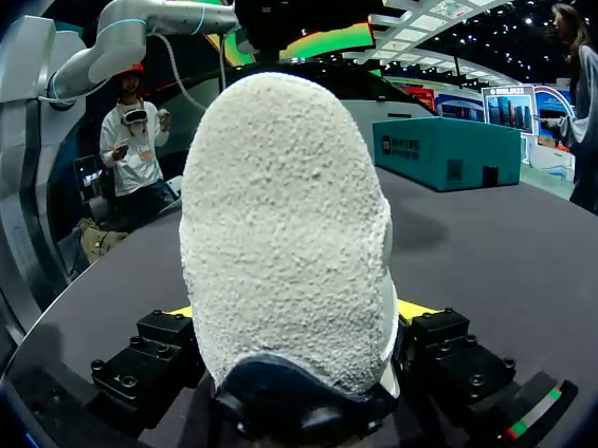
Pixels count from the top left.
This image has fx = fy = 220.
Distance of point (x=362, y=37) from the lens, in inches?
170.6 in

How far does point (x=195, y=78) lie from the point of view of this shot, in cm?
217.7 cm

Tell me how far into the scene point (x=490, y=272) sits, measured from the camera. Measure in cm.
14.0 cm

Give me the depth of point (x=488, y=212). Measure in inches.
9.7 in

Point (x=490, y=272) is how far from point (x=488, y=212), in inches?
6.6 in

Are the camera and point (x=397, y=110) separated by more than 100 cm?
yes

